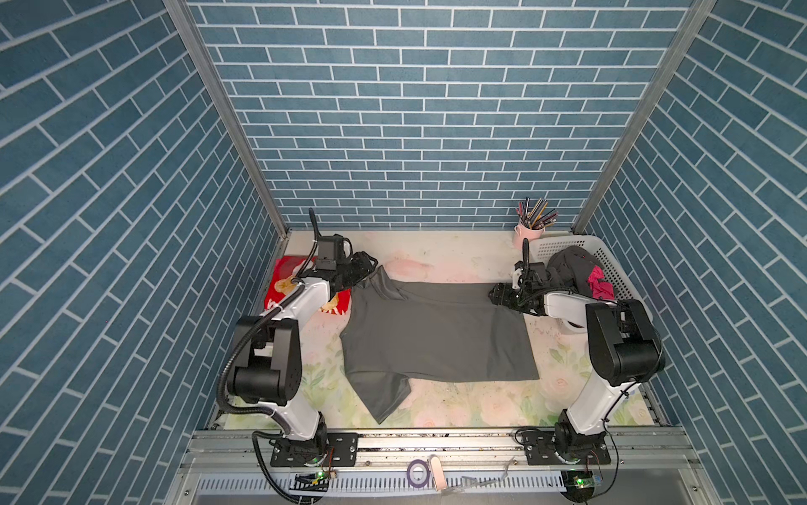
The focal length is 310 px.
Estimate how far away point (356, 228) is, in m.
1.277
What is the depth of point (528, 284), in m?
0.822
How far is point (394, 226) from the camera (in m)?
1.279
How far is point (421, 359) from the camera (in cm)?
89.6
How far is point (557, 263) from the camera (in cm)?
104.8
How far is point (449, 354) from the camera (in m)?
0.904
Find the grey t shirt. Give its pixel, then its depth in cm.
(396, 336), 94.6 cm
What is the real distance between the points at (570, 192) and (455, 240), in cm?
45.4
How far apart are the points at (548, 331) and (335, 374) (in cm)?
65.2
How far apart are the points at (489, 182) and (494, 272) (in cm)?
32.0
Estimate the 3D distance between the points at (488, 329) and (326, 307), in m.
0.509
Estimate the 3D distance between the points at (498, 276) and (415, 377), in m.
0.464
